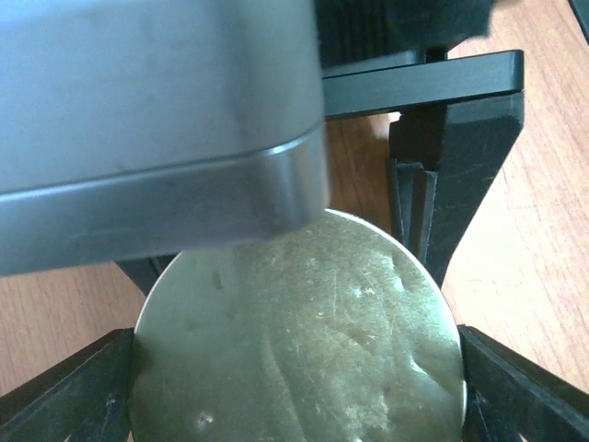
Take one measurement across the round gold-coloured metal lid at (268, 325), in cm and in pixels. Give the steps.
Real size ≈ 7.9 cm
Edges: (136, 325), (455, 325)
Apparent size = 455 - 136 = 319 px
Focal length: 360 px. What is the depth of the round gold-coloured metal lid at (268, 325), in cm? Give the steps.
Depth = focal length × real size / apparent size = 360 × 7.9 / 319 = 8.9 cm
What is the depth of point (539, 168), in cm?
14.8
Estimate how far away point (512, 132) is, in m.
0.085
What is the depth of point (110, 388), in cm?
8.2
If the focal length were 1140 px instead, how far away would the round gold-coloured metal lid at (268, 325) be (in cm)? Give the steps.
Depth = focal length × real size / apparent size = 1140 × 7.9 / 319 = 28.2 cm
